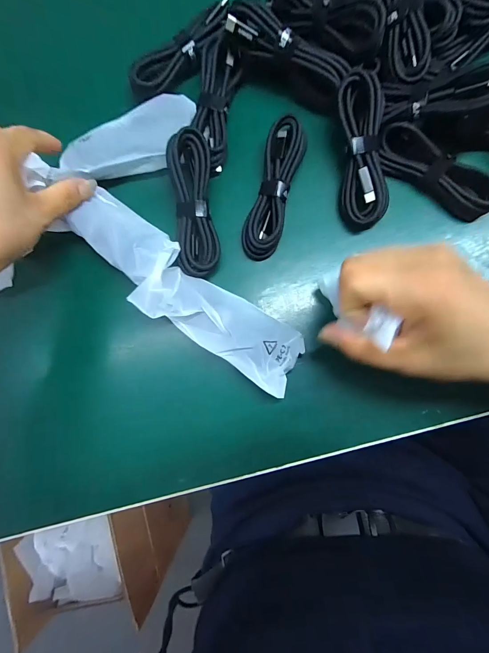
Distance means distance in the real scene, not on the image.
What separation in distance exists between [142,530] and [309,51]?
0.817m

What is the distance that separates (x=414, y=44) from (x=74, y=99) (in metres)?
0.530

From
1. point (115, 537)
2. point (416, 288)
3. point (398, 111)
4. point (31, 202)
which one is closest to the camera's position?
point (416, 288)

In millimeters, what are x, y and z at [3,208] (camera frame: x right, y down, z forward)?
(-157, -76, 205)

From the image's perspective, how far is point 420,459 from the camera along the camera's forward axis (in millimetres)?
312

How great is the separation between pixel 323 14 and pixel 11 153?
0.847ft

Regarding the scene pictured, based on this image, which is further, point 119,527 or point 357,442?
point 119,527

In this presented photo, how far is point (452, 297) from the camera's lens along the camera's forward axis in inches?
5.91

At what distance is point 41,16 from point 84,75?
0.251 ft

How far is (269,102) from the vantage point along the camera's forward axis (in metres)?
0.287

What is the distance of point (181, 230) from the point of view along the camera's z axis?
0.832 feet

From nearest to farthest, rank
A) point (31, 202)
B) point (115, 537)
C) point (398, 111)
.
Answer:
point (31, 202) < point (398, 111) < point (115, 537)

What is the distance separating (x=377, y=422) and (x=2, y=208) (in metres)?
0.310

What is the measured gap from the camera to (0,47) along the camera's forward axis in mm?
453

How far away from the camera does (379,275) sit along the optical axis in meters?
0.156

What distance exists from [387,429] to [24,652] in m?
0.839

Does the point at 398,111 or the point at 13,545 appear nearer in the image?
the point at 398,111

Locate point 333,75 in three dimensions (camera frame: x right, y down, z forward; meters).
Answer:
(0.071, -0.197, 0.248)

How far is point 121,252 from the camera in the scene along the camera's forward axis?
0.246 m

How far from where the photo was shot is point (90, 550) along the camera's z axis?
611mm

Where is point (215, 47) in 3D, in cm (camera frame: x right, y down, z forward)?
(-2.4, -23.1, 26.5)

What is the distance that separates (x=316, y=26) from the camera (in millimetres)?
258
